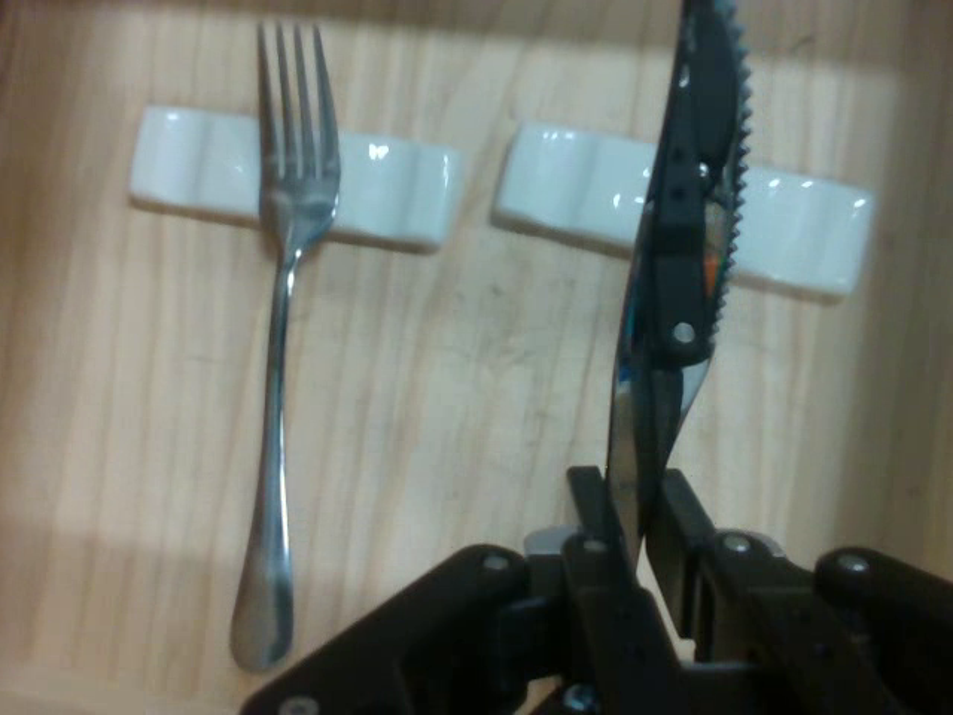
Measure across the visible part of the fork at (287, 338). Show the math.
True size ~ 21.5 cm
Opposite edges: (272, 667), (302, 35)
Size in the image = sqrt((302 - 272)**2 + (667 - 35)**2) = 633 px
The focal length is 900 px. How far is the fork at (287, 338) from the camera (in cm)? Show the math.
Depth = focal length * true size / size in the image = 900 * 21.5 / 633 = 30.6 cm
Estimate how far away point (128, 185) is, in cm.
32.2
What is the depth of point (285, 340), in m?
0.31
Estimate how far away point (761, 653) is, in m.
0.11
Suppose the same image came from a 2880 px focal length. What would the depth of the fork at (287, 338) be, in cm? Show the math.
Depth = focal length * true size / size in the image = 2880 * 21.5 / 633 = 97.8 cm
